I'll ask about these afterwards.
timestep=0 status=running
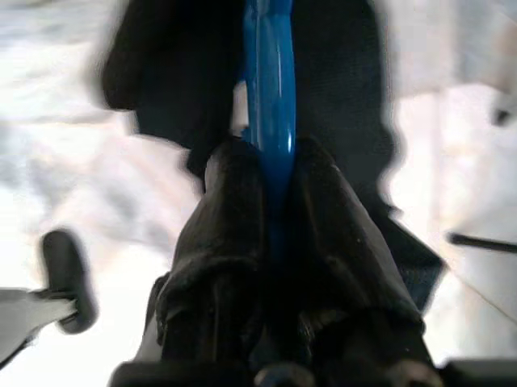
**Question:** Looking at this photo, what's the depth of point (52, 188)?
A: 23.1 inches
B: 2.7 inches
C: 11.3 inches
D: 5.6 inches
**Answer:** A: 23.1 inches

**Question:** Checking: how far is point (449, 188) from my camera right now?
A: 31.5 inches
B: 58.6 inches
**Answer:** A: 31.5 inches

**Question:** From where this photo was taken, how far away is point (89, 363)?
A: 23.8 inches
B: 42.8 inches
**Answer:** A: 23.8 inches

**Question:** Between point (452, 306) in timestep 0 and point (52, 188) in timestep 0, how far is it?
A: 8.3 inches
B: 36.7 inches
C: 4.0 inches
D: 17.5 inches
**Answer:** B: 36.7 inches

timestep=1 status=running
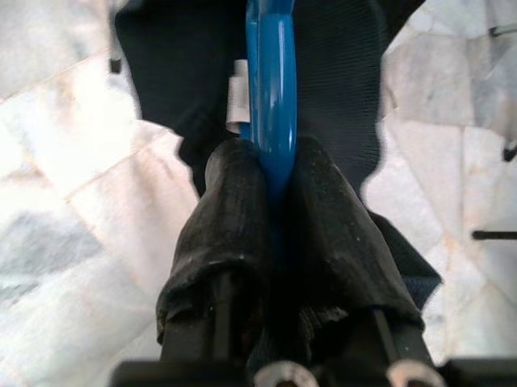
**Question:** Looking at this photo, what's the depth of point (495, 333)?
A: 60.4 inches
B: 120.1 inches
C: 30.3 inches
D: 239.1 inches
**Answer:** C: 30.3 inches

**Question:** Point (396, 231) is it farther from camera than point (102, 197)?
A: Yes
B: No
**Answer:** B: No

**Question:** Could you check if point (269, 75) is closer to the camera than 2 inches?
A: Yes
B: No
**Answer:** B: No

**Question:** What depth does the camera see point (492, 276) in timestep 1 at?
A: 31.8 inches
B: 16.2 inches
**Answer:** A: 31.8 inches

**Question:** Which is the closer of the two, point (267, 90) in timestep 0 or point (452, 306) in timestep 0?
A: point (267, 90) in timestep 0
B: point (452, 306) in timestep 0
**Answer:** A: point (267, 90) in timestep 0

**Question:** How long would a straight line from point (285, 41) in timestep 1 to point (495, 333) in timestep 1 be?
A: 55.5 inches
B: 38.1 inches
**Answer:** B: 38.1 inches

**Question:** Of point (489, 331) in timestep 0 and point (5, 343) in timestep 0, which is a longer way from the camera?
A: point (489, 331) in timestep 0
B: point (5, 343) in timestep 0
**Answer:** A: point (489, 331) in timestep 0

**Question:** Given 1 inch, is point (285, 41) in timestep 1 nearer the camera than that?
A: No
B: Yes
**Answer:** A: No

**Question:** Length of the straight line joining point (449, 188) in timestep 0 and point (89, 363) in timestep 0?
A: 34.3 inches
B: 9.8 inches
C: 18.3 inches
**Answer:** A: 34.3 inches

